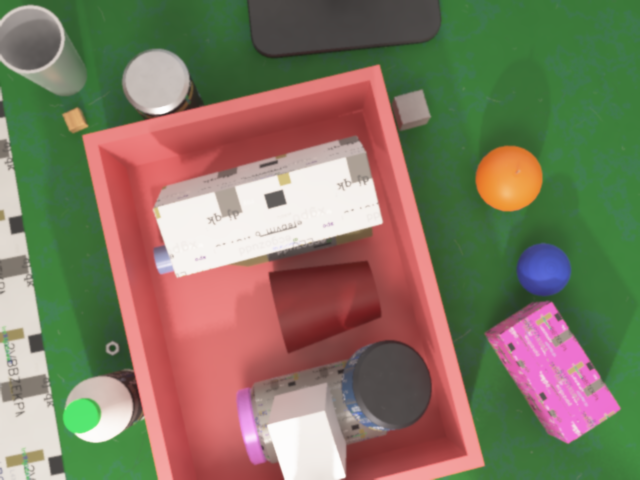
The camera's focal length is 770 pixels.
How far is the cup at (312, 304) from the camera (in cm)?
78.5
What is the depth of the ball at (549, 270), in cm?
78.5
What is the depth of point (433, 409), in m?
0.850
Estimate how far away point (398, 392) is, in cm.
73.8
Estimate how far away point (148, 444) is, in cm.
84.6
